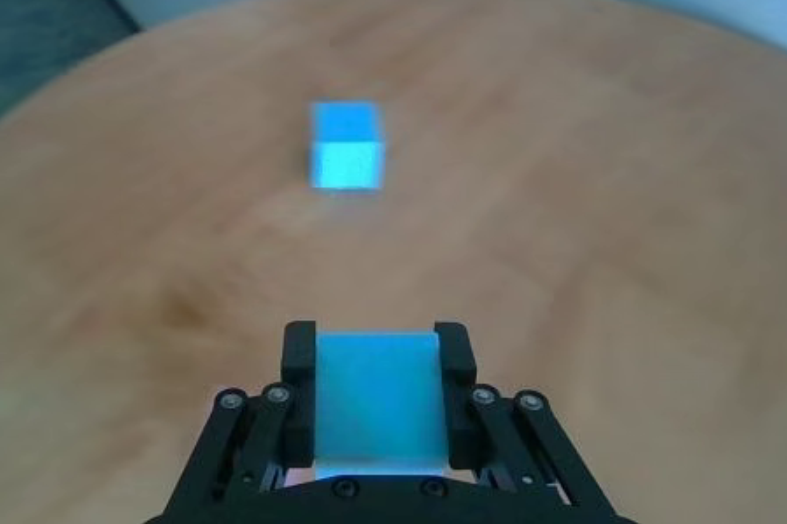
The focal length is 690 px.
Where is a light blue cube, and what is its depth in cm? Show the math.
Position in the image: (347, 151)
Opposite edges: (347, 102), (347, 188)
Apparent size = 188 - 102 = 86 px
True size: about 4.2 cm
Distance from the camera = focal length * true size / apparent size = 690 * 4.2 / 86 = 33.7 cm
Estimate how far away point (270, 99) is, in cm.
38.8
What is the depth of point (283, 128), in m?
0.371
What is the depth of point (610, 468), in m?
0.245
